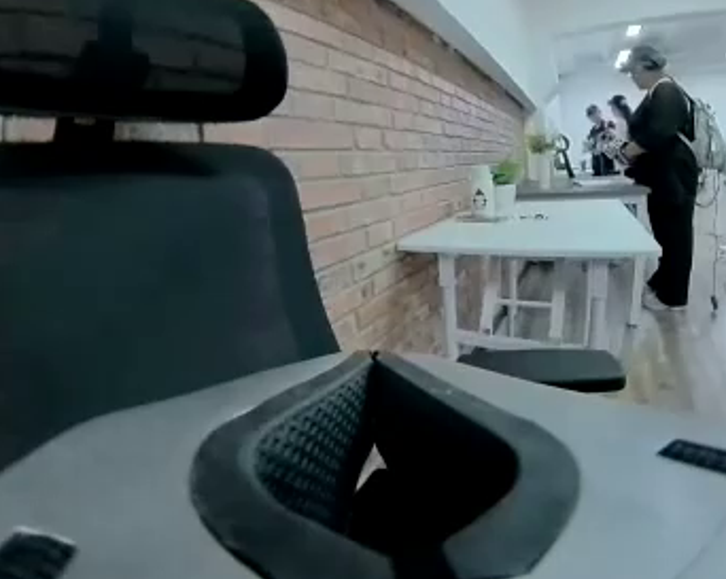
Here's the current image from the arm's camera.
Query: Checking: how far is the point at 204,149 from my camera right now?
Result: About 40 centimeters
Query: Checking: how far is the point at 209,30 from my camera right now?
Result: About 25 centimeters
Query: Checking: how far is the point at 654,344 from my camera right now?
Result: About 144 centimeters
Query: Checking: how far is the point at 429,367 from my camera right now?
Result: About 10 centimeters
